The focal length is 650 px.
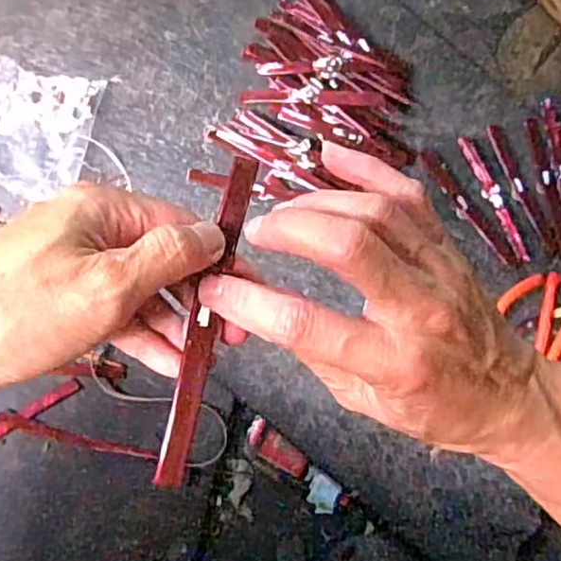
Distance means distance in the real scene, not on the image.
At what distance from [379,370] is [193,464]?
408 mm

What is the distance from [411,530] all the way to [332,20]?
0.504 m

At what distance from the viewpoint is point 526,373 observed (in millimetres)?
298

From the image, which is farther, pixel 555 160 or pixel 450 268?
pixel 555 160

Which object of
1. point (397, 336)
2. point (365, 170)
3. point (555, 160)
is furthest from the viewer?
point (555, 160)

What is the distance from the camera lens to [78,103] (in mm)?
642

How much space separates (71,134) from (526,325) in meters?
0.483

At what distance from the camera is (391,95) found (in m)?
0.643

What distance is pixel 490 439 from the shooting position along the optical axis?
295 millimetres

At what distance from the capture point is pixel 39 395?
61.0cm

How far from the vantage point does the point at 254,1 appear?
26.86 inches

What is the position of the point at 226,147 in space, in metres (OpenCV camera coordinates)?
(-0.057, -0.137, 0.650)

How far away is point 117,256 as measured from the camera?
23.8cm

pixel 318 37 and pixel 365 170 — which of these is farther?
pixel 318 37

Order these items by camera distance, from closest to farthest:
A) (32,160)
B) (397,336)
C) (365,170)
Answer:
(397,336) → (365,170) → (32,160)

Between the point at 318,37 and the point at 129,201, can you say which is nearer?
the point at 129,201

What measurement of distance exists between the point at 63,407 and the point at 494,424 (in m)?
0.445

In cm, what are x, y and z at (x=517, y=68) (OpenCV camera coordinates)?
(25.4, -23.1, 70.6)

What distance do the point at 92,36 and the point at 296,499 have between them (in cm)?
51.8

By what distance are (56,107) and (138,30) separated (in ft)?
0.409

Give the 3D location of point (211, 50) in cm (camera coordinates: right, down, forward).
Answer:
(-7.5, -24.5, 66.8)

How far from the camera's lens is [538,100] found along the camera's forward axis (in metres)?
0.696

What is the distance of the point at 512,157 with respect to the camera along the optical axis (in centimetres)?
67.0
